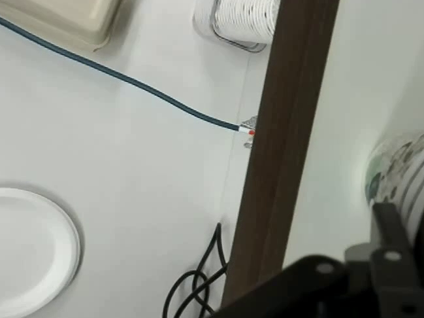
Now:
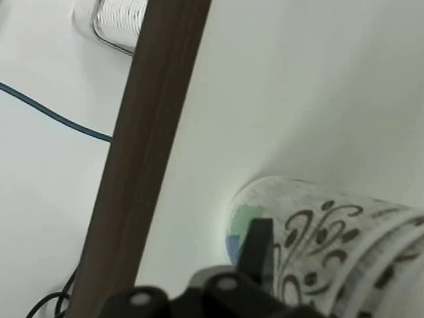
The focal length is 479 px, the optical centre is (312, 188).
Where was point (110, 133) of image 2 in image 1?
[229, 123]
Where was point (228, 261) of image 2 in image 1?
[367, 208]
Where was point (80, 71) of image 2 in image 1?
[202, 69]
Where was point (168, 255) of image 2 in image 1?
[316, 206]
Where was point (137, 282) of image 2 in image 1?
[292, 230]
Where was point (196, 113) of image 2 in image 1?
[336, 75]
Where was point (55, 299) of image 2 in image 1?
[191, 276]
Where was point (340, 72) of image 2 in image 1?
out of view
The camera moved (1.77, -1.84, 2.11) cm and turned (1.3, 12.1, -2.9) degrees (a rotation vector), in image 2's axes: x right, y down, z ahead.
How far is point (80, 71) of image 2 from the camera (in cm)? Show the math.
Same point in image 1: (202, 69)
Lens distortion: small
Without the rotation = (202, 69) rotated by (-1.3, -12.1, 2.9) degrees = (96, 64)
Parallax in x = 96 - 80 = 16 px
Pixels from centre = 96 - 312 = -216 px
Depth = (focal length * move right - pixels from centre * move ahead) / parallax = (479 * 1.77 - (-216) * 2.11) / 16 = (847.83 - (-455.76)) / 16 = 1303.59 / 16 = 81.5 cm
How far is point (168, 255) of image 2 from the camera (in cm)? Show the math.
Same point in image 1: (316, 206)
Lens distortion: small
Without the rotation = (316, 206) rotated by (-1.3, -12.1, 2.9) degrees = (212, 215)
Parallax in x = 212 - 168 = 44 px
Pixels from centre = 212 - 312 = -100 px
Depth = (focal length * move right - pixels from centre * move ahead) / parallax = (479 * 1.77 - (-100) * 2.11) / 44 = (847.83 - (-211)) / 44 = 1058.83 / 44 = 24.1 cm
